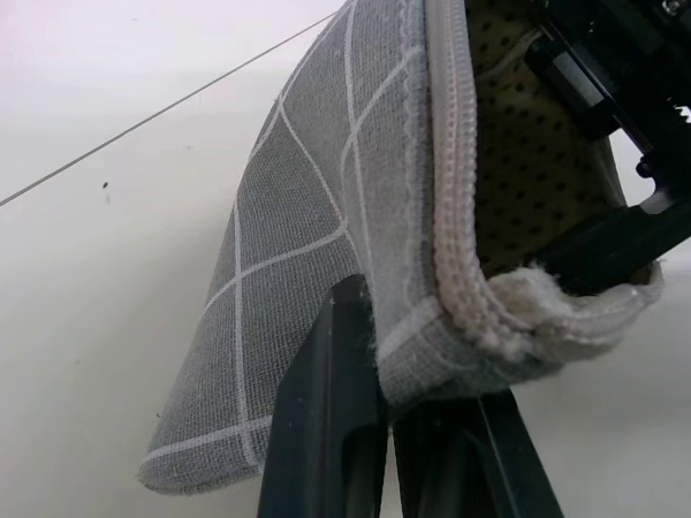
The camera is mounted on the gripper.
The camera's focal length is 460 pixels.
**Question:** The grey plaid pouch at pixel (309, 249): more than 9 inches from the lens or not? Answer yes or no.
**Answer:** No.

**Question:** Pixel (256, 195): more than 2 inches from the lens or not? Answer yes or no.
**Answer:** Yes.

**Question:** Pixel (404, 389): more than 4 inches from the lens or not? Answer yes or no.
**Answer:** No.

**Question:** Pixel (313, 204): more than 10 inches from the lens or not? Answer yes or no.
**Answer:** No.

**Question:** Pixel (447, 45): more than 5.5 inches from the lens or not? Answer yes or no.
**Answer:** No.

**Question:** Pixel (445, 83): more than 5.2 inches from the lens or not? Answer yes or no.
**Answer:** No.

